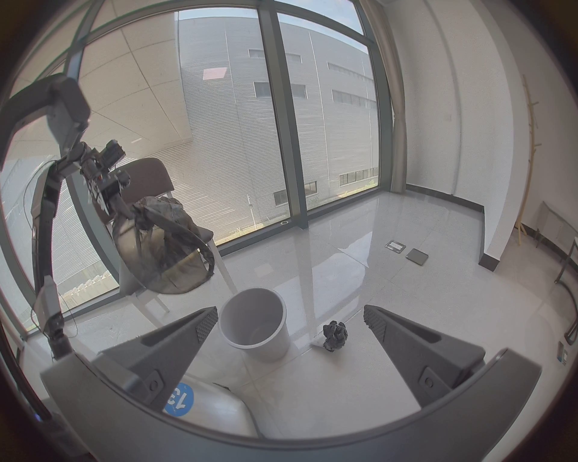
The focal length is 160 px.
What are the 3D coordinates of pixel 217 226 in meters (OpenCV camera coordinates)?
(-0.552, -0.035, 1.136)

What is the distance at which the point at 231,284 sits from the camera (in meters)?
0.661

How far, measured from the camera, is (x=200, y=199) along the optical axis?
100.9 cm

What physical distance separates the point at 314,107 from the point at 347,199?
100.3cm

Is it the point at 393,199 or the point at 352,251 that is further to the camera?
the point at 393,199

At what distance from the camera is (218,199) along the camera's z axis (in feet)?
3.523

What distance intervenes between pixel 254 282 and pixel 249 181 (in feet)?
2.423

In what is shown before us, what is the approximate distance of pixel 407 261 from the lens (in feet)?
2.681

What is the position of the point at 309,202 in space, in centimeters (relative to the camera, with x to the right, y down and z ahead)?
(19.9, -28.2, 148.7)

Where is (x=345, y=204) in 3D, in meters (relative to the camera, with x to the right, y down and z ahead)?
(0.619, -0.298, 1.650)

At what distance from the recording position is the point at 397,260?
847 mm

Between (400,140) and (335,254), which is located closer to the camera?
(335,254)

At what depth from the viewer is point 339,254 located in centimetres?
99.7

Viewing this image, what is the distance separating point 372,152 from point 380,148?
19.8 centimetres

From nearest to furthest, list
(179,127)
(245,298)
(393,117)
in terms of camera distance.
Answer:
(245,298)
(179,127)
(393,117)

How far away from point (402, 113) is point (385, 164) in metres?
0.707

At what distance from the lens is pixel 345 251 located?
1017mm

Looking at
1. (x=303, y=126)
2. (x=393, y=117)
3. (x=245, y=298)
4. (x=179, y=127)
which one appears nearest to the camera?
(x=245, y=298)

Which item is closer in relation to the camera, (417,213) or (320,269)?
(320,269)

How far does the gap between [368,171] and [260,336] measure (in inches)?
81.46

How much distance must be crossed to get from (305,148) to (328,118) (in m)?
0.421

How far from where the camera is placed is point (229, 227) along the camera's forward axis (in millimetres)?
1188

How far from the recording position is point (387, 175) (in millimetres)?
1853
